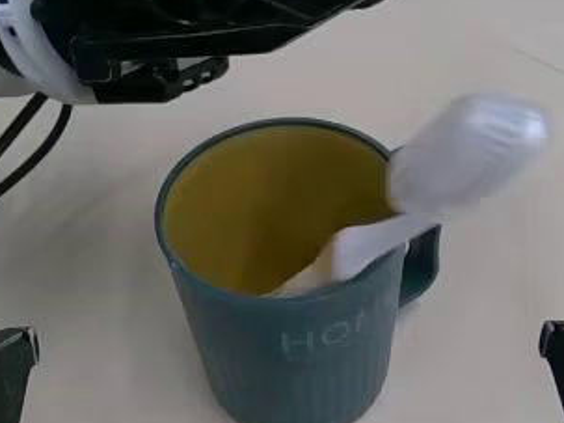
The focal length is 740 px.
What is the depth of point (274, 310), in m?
0.205
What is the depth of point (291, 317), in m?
0.208
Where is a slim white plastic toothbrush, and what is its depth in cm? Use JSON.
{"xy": [484, 138], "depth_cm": 17.0}
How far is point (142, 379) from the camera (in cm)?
29.9
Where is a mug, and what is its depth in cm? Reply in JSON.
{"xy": [254, 204], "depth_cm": 26.0}
